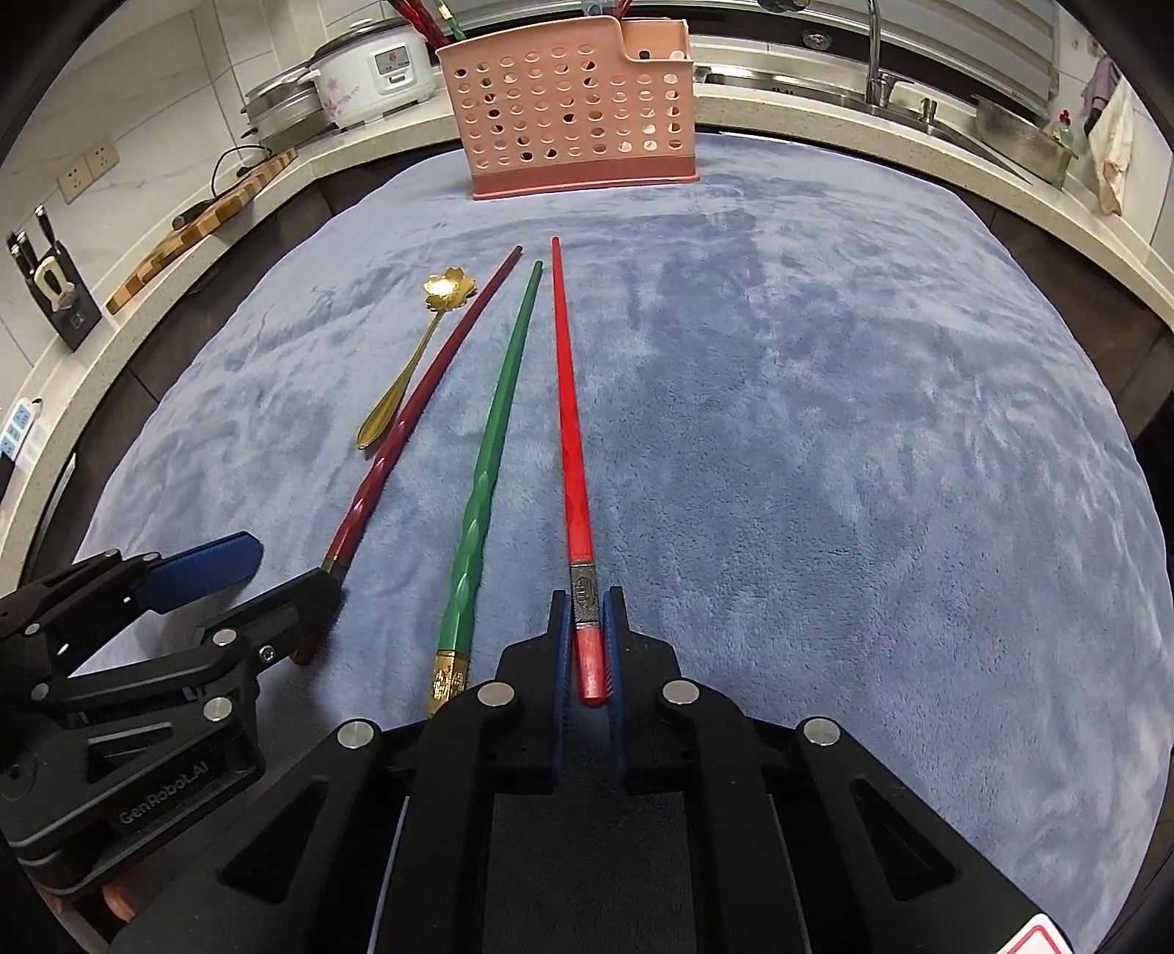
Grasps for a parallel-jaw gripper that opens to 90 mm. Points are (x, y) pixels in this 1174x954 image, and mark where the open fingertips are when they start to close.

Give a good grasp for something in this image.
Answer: [[400, 326], [492, 261]]

